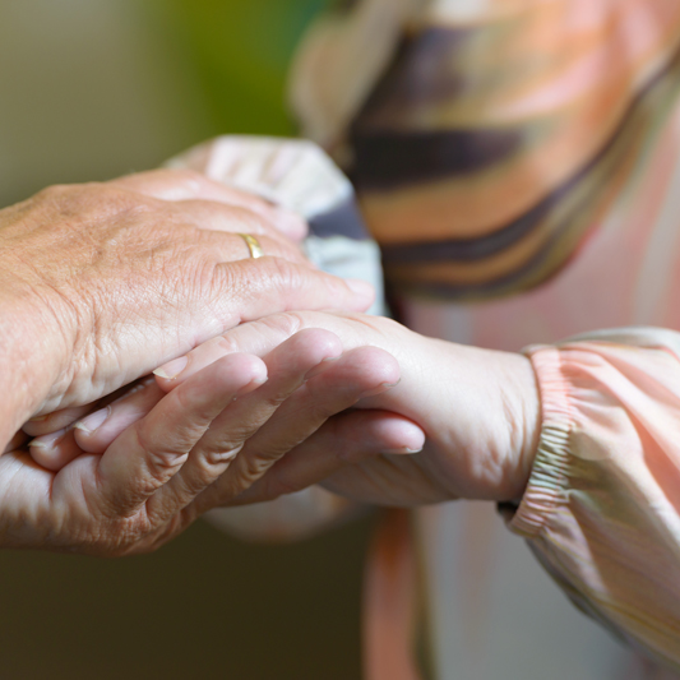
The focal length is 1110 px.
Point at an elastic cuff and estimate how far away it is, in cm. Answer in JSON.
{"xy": [549, 445], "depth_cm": 41.2}
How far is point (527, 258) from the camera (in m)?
0.540
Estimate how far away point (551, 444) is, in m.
0.412
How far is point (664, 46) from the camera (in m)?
0.509
